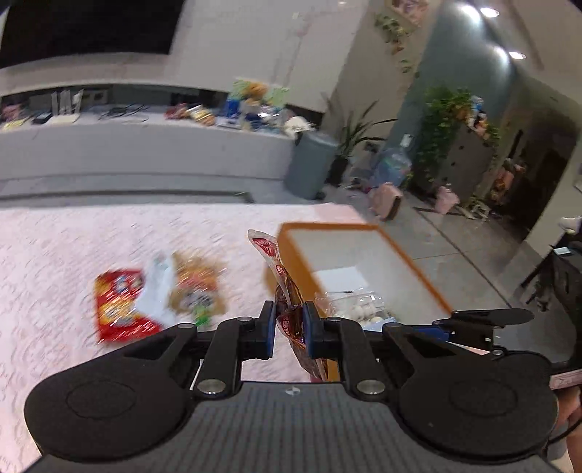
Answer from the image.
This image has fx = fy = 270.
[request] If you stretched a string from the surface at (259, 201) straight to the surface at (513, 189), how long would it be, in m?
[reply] ~4.68 m
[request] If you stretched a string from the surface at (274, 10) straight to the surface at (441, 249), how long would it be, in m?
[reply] ~1.99 m
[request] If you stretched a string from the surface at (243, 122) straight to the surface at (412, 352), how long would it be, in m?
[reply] ~1.65 m
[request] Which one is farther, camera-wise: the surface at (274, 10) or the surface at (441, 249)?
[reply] the surface at (441, 249)
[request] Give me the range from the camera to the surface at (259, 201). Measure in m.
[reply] ~1.52 m
